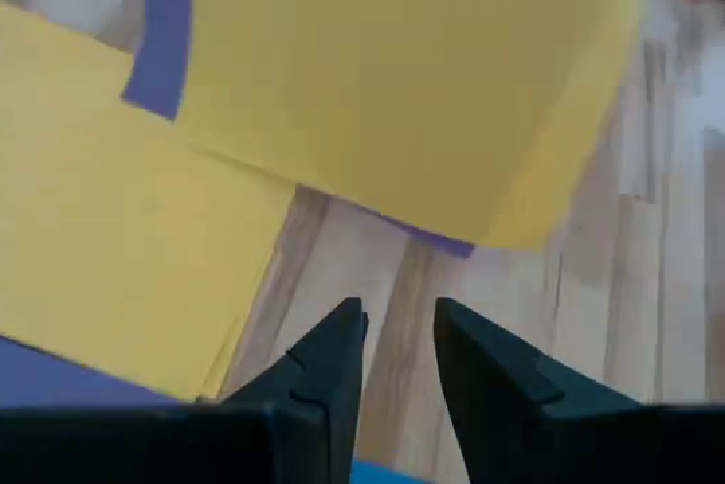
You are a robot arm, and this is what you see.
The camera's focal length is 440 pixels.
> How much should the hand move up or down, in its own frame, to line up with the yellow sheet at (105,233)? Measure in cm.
down: 4.1 centimetres
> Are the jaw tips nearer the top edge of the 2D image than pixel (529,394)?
yes
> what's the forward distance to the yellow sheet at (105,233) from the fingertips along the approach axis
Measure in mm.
196 millimetres
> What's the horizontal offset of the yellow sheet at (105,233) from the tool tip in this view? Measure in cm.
left: 19.5 centimetres
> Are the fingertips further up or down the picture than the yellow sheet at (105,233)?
down
